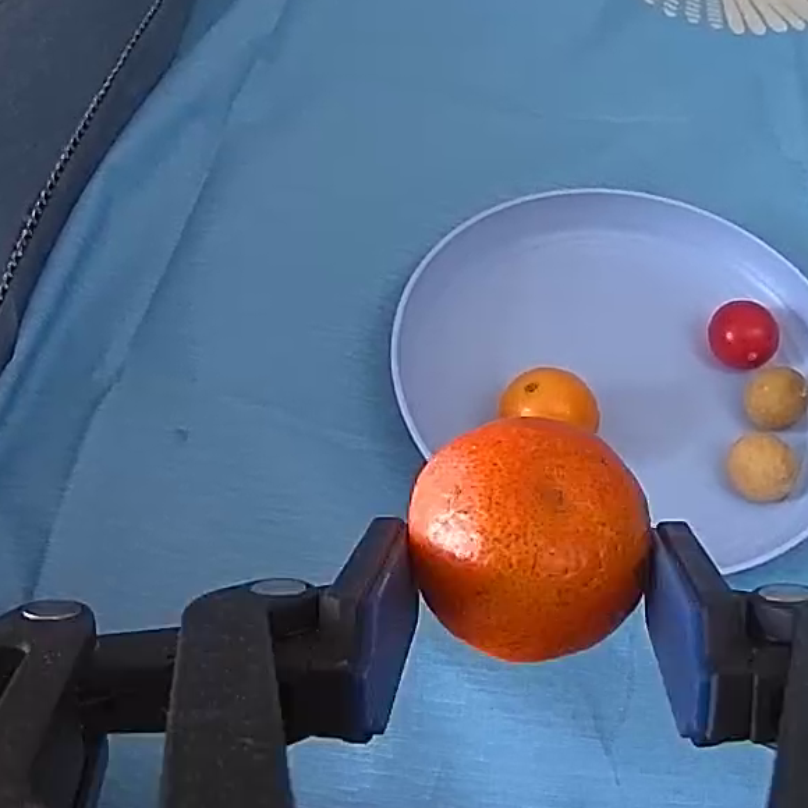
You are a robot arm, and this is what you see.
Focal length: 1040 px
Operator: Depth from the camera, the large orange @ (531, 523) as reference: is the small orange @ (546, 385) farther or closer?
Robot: Farther
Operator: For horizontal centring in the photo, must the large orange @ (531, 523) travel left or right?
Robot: Left
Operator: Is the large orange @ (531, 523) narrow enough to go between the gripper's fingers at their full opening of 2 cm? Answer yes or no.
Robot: No
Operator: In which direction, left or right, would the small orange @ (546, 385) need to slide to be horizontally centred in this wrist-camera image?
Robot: Left
